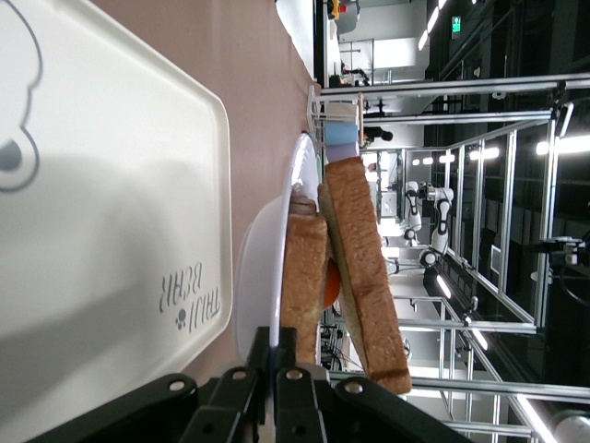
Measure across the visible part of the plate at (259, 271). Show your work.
Real size ≈ 12.1 cm
Edge pixels: (242, 358), (303, 134)
Size in pixels = sqrt((303 - 242)^2 + (358 - 134)^2) = 232 px
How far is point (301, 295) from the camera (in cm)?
15.8
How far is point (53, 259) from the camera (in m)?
0.20
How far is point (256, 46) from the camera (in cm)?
59.1
